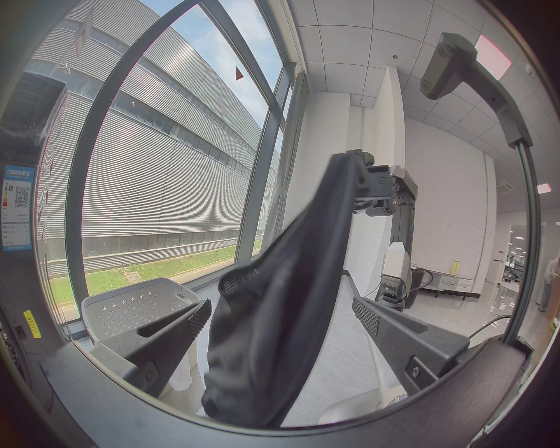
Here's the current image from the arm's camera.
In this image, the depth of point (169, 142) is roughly 64 cm.
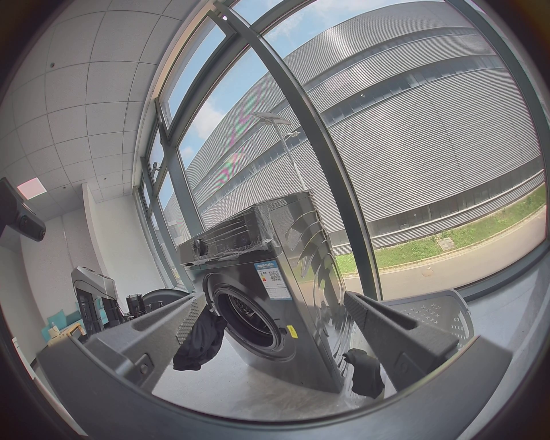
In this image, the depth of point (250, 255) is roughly 29 cm.
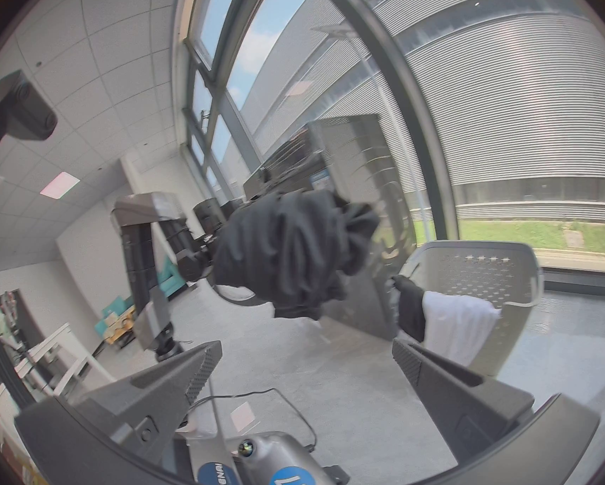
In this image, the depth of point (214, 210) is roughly 32 cm.
